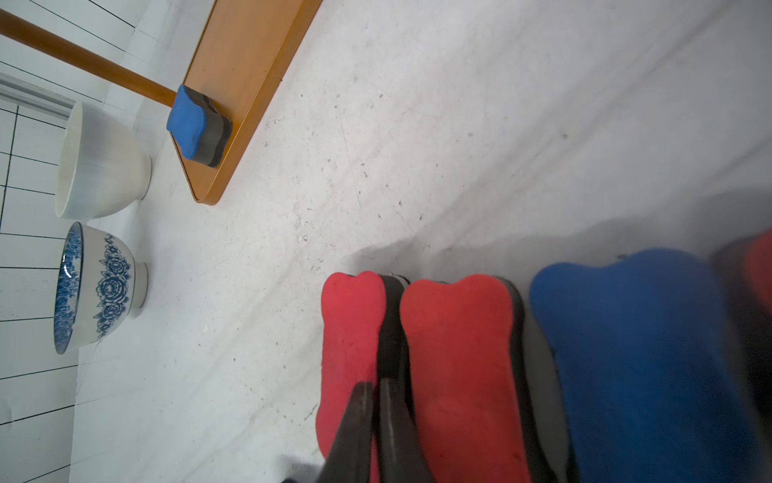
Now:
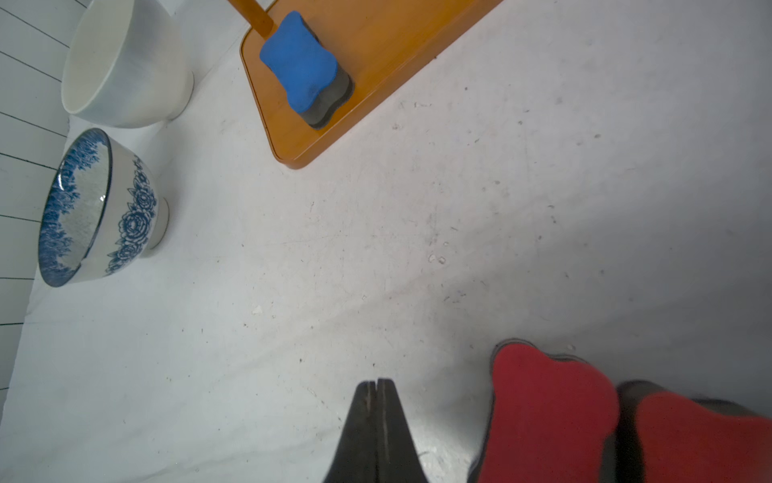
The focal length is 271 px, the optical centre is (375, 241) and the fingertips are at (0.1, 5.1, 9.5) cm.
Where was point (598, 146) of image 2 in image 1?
[383, 103]
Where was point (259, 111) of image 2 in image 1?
[184, 168]
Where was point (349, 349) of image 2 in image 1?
[261, 337]
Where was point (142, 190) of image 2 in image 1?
[114, 259]
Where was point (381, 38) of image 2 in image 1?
[243, 80]
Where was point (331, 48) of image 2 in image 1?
[216, 101]
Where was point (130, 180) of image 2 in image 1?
[101, 254]
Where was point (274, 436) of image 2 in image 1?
[226, 432]
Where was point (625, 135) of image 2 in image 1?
[397, 87]
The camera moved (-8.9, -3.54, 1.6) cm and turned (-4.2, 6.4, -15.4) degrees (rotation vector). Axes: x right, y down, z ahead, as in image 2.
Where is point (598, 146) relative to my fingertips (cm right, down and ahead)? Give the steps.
In image 1: (383, 103)
Lens distortion: small
Without the rotation = (383, 103) rotated by (4.2, -6.4, 15.4) degrees = (393, 81)
Parallax in x = 393 - 598 = -205 px
Pixels from centre = 393 - 375 = 18 px
Depth = (focal length · move right - pixels from centre · move ahead) / parallax = (271 · (-8.9) - 18 · 1.6) / (-205) = (-2411.9 - 28.8) / (-205) = -2440.7 / (-205) = 11.9 cm
Right of the camera ≈ 9.9 cm
Down from the camera ≈ -3.9 cm
Offset = (right, down, depth) - fingertips = (9.9, -3.9, 11.9) - (0.1, 5.1, 9.5) = (9.8, -9.0, 2.4) cm
Between the fingers? no
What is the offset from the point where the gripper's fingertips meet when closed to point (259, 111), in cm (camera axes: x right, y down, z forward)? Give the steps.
In image 1: (184, 168)
Lens distortion: small
Without the rotation = (184, 168) rotated by (4.2, -6.4, 15.4) degrees = (161, 80)
Parallax in x = 161 - 259 = -98 px
Pixels from centre = 161 - 375 = -214 px
Depth = (focal length · move right - pixels from centre · move ahead) / parallax = (271 · (-8.9) - (-214) · 1.6) / (-98) = (-2411.9 - (-342.4)) / (-98) = -2069.5 / (-98) = 21.1 cm
Right of the camera ≈ -9.0 cm
Down from the camera ≈ -9.5 cm
Offset = (right, down, depth) - fingertips = (-9.0, -9.5, 21.1) - (0.1, 5.1, 9.5) = (-9.1, -14.6, 11.6) cm
Between the fingers? no
